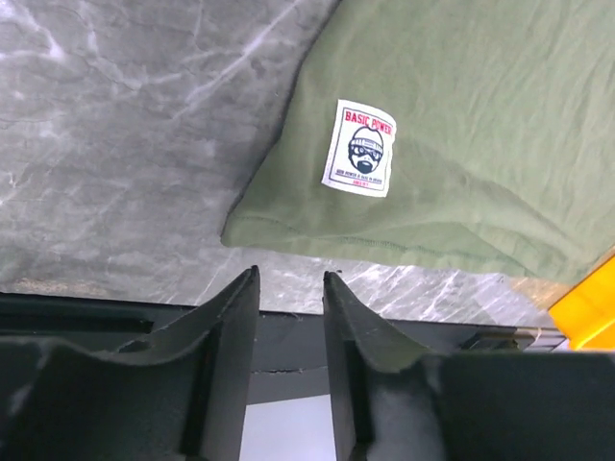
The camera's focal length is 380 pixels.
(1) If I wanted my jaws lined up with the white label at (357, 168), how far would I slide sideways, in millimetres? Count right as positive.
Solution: +31
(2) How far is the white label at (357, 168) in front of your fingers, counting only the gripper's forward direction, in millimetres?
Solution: 63
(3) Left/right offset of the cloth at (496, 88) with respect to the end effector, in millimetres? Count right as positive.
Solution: +113
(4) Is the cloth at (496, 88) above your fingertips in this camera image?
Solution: yes
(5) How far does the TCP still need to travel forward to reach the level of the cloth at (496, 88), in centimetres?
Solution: 11.9
